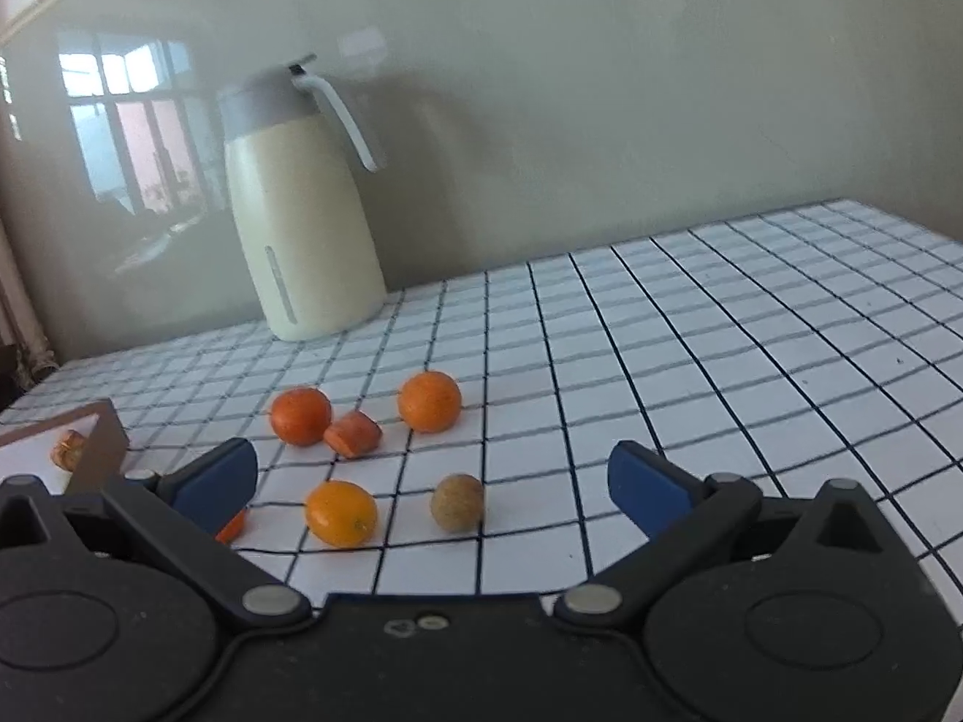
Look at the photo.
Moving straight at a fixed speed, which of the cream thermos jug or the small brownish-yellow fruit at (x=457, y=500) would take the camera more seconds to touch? The cream thermos jug.
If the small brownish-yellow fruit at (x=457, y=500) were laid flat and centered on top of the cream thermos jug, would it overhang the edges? No.
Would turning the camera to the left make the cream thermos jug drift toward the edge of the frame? No.
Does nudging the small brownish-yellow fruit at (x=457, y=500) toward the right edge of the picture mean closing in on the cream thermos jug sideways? No.
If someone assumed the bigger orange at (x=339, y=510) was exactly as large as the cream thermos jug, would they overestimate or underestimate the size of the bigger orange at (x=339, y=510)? Overestimate.
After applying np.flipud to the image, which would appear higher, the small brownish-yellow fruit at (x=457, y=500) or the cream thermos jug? The small brownish-yellow fruit.
